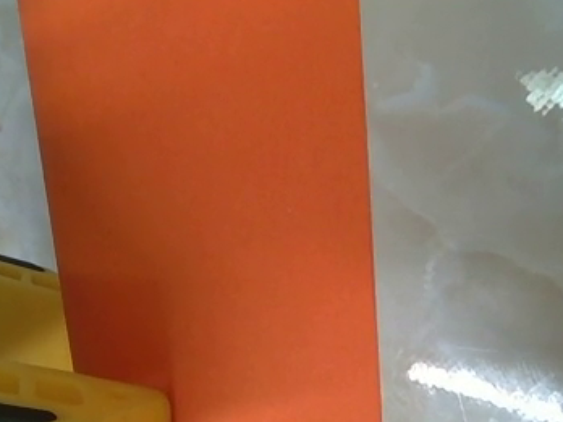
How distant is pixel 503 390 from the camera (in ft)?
0.35

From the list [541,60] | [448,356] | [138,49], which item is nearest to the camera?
[541,60]

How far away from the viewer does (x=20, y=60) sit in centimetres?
20.8

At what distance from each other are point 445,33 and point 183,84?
0.180 feet

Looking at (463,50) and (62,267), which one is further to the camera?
(62,267)

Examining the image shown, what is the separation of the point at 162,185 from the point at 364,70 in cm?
5.1

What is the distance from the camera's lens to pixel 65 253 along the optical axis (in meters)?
0.15

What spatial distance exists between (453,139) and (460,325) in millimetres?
32

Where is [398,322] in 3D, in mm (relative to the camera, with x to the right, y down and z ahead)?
(22, 21, 118)

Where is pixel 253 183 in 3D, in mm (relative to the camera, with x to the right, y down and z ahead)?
(-6, -6, 130)

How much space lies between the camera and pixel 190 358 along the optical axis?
0.476 feet

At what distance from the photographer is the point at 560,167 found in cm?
9.3

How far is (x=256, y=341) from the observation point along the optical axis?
0.14 meters

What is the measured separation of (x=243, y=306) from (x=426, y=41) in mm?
66

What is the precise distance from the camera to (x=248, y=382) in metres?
0.14

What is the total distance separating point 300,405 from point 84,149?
0.07m

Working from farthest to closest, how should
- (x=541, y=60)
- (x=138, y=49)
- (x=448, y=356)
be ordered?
(x=138, y=49) > (x=448, y=356) > (x=541, y=60)

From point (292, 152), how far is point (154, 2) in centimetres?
4.2

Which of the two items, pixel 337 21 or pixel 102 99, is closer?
pixel 337 21

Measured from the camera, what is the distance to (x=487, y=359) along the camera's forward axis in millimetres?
107

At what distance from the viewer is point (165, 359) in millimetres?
148

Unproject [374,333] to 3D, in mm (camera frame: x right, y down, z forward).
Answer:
(18, 24, 123)
